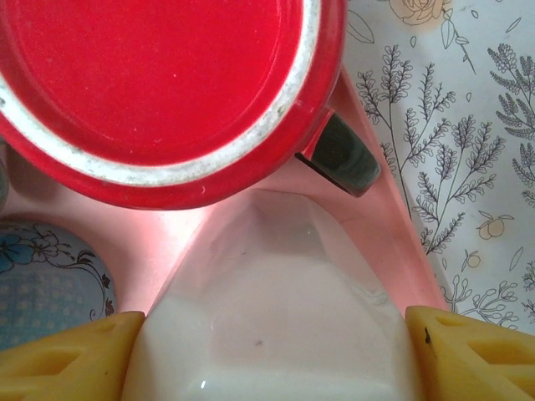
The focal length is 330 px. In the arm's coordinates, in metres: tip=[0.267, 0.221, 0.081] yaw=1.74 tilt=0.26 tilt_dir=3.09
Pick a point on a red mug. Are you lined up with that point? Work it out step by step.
Red mug: pixel (151, 104)
Where the gripper would land: (263, 247)
Error right in the image ≈ -0.025 m
Error up in the image ≈ 0.060 m
Image right, in the arm's axes = (cos(yaw), sin(yaw)) = (cos(1.74), sin(1.74)) = (-0.168, 0.986)
Image up, in the arm's axes = (-sin(yaw), cos(yaw)) = (-0.986, -0.168)
Move = error right · image right + error up · image up = -0.025 · (-0.168, 0.986) + 0.060 · (-0.986, -0.168) = (-0.055, -0.035) m
New position = tip + move = (0.267, 0.221) + (-0.055, -0.035) = (0.212, 0.186) m
Distance to move = √((-0.055)² + (-0.035)²) = 0.065 m
Lined up (within 0.02 m)? 0.065 ≥ 0.02, so no
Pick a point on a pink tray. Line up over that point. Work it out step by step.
Pink tray: pixel (140, 244)
Where the gripper would land: (263, 247)
Error right in the image ≈ -0.059 m
Error up in the image ≈ 0.004 m
Image right, in the arm's axes = (cos(yaw), sin(yaw)) = (cos(1.74), sin(1.74)) = (-0.168, 0.986)
Image up, in the arm's axes = (-sin(yaw), cos(yaw)) = (-0.986, -0.168)
Move = error right · image right + error up · image up = -0.059 · (-0.168, 0.986) + 0.004 · (-0.986, -0.168) = (0.006, -0.059) m
New position = tip + move = (0.267, 0.221) + (0.006, -0.059) = (0.273, 0.162) m
Distance to move = √(0.006² + (-0.059)²) = 0.059 m
Lined up to begin with (within 0.02 m)? 0.059 ≥ 0.02, so no
